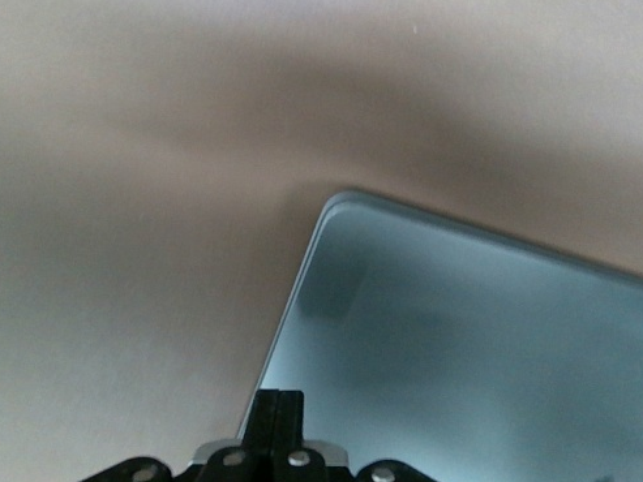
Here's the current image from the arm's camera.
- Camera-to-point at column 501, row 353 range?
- That's 20 centimeters.
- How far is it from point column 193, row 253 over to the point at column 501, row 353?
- It's about 12 centimeters.
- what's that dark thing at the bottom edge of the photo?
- it's the black gripper, with some silver screws on it.
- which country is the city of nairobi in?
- kenya
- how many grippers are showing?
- just one
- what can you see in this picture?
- a flat blue-grey thing with a rounded corner, a plain beige-grey surface, and part of a black gripper.
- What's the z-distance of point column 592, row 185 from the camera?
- The camera is 17 centimeters from point column 592, row 185.
